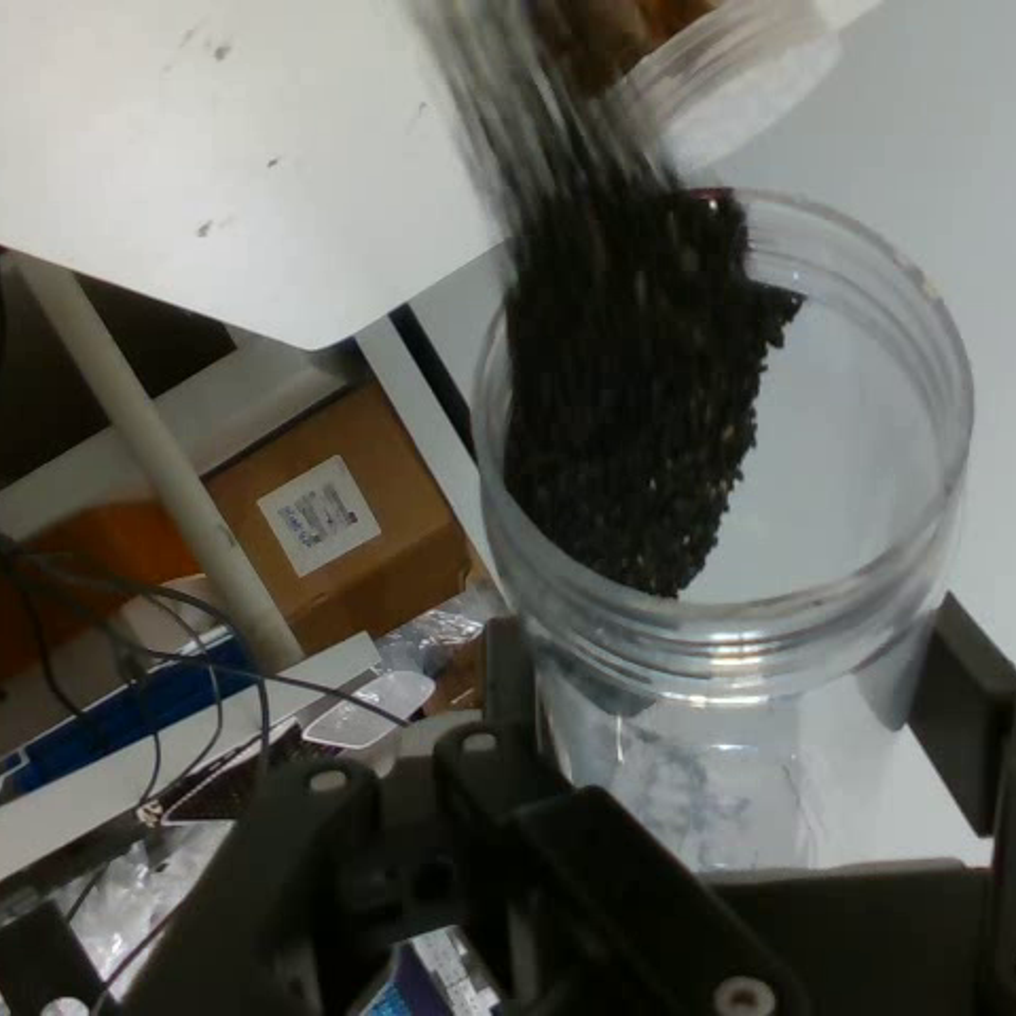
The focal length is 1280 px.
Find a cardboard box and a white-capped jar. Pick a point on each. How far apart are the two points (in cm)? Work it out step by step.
Cardboard box: at (331, 519), depth ≈ 135.6 cm
White-capped jar: at (722, 53), depth ≈ 30.4 cm
Gap in the image plane ≈ 27.8 cm
Depth gap = 135.6 - 30.4 = 105.2 cm
Total distance = √(gap in the image plane² + depth gap²) = √(27.8² + 105.2²) = 108.8 cm
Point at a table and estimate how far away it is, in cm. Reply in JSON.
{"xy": [119, 172], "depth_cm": 44.7}
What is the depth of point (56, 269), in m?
1.156
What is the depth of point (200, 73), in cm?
41.5
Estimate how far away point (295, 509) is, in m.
1.362
